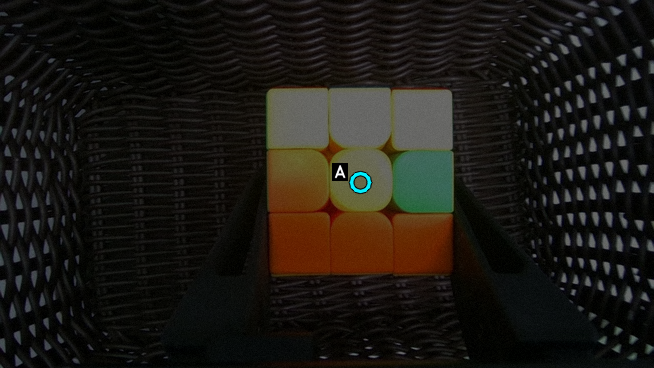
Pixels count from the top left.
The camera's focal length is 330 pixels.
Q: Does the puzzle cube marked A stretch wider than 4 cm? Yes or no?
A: No.
